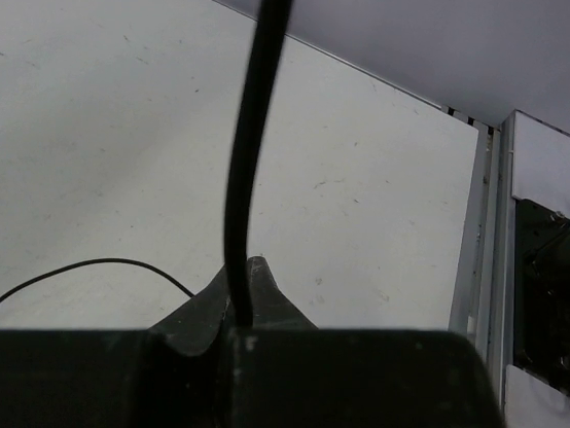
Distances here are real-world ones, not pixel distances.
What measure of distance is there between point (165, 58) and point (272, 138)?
155 millimetres

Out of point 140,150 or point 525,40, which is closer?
point 140,150

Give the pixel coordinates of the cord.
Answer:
(254,93)

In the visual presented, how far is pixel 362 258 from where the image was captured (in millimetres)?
338

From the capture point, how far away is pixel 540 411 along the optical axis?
11.62 inches

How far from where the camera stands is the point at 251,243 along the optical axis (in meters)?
0.314

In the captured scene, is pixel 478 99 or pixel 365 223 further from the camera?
pixel 478 99

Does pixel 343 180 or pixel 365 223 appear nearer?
pixel 365 223

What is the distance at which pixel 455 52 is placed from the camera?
556 millimetres

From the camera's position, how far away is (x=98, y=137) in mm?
336

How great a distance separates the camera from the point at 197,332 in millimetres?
78

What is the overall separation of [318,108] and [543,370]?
0.318 metres

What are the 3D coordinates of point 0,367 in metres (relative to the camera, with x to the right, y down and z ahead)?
(-0.023, 0.013, 0.031)

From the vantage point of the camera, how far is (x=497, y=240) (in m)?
0.412

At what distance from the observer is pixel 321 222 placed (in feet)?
1.145

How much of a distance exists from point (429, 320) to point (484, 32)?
40.6cm

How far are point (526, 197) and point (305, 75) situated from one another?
285 millimetres

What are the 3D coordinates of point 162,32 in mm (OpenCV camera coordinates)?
(-143, -211, 463)
